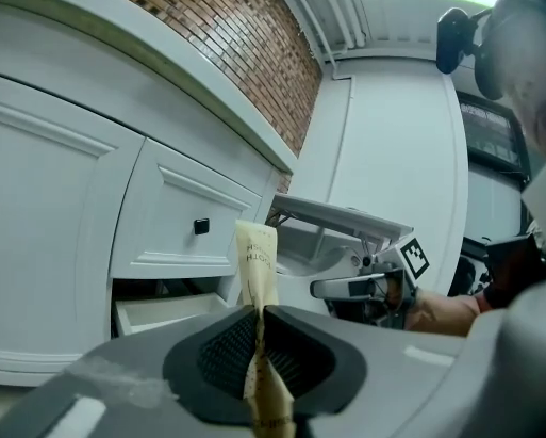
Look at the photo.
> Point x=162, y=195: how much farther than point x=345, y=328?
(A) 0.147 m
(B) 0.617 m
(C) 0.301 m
(A) 0.147 m
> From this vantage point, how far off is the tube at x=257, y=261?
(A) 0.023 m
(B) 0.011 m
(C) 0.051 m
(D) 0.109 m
(D) 0.109 m
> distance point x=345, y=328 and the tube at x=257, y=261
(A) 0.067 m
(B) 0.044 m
(A) 0.067 m
